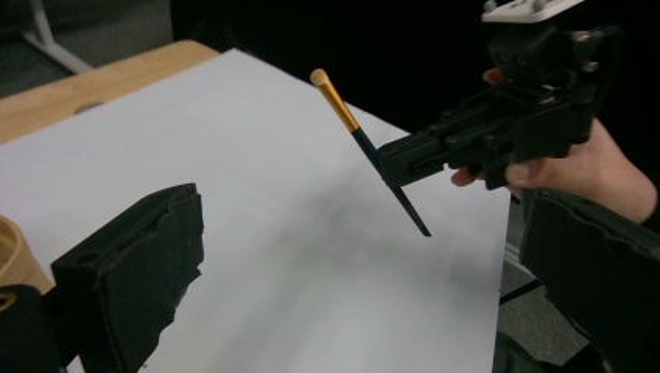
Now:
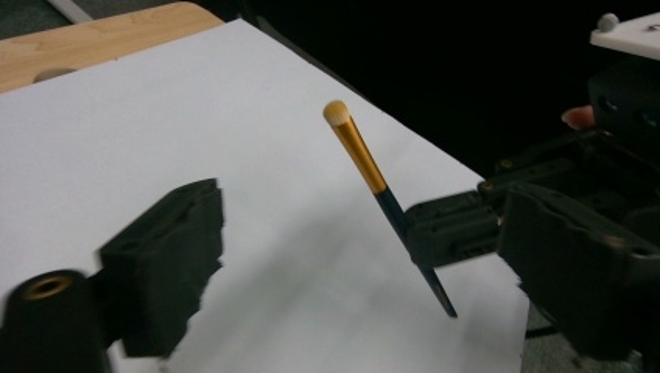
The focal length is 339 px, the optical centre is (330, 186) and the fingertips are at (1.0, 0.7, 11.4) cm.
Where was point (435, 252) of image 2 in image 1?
[399, 172]
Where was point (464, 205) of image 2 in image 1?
[417, 139]
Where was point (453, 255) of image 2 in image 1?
[412, 172]
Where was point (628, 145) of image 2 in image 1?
[524, 86]
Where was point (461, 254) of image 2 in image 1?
[417, 168]
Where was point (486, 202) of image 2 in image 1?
[432, 135]
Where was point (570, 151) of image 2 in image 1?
[489, 97]
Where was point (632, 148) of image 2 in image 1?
[527, 87]
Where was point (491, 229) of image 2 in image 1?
[436, 149]
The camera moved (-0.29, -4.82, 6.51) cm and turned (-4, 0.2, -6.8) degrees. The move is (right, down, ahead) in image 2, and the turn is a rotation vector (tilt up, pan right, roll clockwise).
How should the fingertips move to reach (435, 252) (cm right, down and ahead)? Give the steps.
In image 1: (399, 172)
Lens distortion: small
Without the rotation = (399, 172) rotated by (4, -0.2, 6.8) degrees = (401, 157)
Disparity in y = 157 - 252 = -95 px
Pixels from centre = 157 - 186 = -29 px
Depth = (focal length * move down - pixels from centre * move ahead) / disparity = (339 * (-4.82) - (-29) * 6.51) / (-95) = (-1633.98 - (-188.79)) / (-95) = -1445.19 / (-95) = 15.2 cm
Right of the camera = (x - centre x) * depth / focal length = (435 - 330) * 15.2 / 339 = 4.7 cm
Down from the camera = (y - centre y) * depth / focal length = (252 - 186) * 15.2 / 339 = 3.0 cm
Offset = (right, down, depth) - fingertips = (4.7, 3.0, 15.2) - (1.0, 0.7, 11.4) = (3.7, 2.3, 3.8) cm
Is that point where the fingertips would close? no
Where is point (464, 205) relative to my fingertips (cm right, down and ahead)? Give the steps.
In image 1: (417, 139)
Lens distortion: small
Without the rotation = (417, 139) rotated by (4, -0.2, 6.8) degrees = (423, 125)
Disparity in y = 125 - 205 = -80 px
Pixels from centre = 125 - 186 = -61 px
Depth = (focal length * move down - pixels from centre * move ahead) / disparity = (339 * (-4.82) - (-61) * 6.51) / (-80) = (-1633.98 - (-397.11)) / (-80) = -1236.87 / (-80) = 15.5 cm
Right of the camera = (x - centre x) * depth / focal length = (464 - 330) * 15.5 / 339 = 6.1 cm
Down from the camera = (y - centre y) * depth / focal length = (205 - 186) * 15.5 / 339 = 0.9 cm
Offset = (right, down, depth) - fingertips = (6.1, 0.9, 15.5) - (1.0, 0.7, 11.4) = (5.1, 0.2, 4.1) cm
Is that point where the fingertips would close? no
